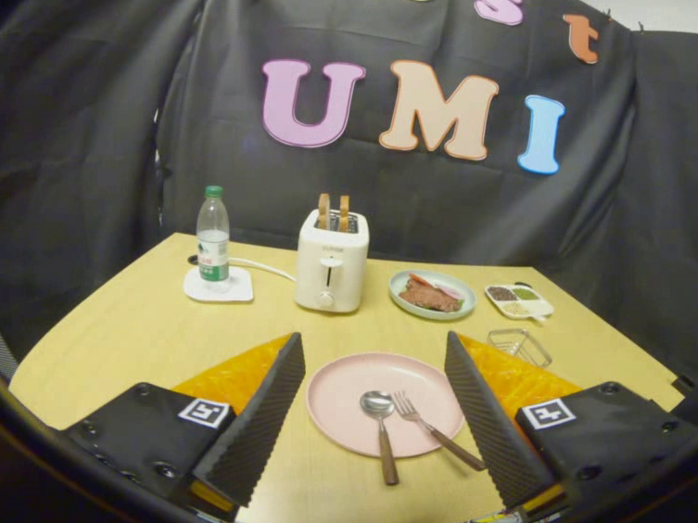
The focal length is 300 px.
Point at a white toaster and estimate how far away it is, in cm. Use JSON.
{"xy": [332, 251], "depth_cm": 49.8}
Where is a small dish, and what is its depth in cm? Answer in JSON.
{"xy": [394, 282], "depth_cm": 67.6}
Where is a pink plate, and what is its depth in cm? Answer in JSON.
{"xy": [386, 372], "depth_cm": 39.3}
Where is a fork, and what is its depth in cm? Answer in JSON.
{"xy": [406, 409], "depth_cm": 32.5}
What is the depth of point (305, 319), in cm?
50.4
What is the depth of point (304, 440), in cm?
25.0
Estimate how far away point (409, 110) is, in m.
0.859
